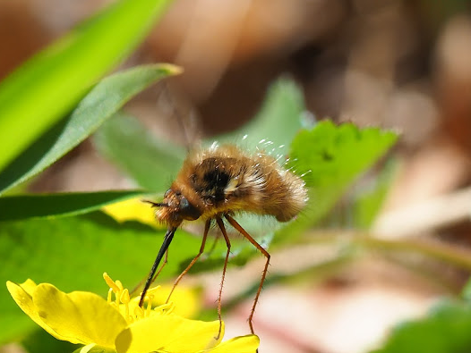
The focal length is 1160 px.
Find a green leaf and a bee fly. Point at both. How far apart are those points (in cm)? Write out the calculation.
Green leaf: pixel (37, 262), depth ~ 8.8 cm
Bee fly: pixel (224, 199), depth ~ 8.5 cm
Difference across the image ~ 1.5 cm
Depth difference = 8.8 - 8.5 = 0.3 cm
Straight-line distance = sqrt(difference across the image**2 + depth difference**2) = sqrt(1.5**2 + 0.3**2) = 1.5 cm
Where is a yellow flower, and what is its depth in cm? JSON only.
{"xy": [127, 334], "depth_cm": 7.1}
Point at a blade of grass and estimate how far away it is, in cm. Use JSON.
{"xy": [72, 129], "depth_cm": 7.3}
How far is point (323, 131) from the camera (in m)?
0.093
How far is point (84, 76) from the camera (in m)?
0.060
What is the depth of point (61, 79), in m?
0.060
